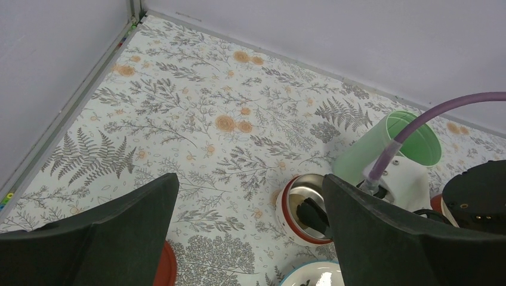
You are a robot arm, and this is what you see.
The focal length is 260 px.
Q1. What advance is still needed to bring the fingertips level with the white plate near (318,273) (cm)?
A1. About 2.2 cm.

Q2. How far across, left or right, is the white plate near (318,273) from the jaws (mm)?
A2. Right 103 mm.

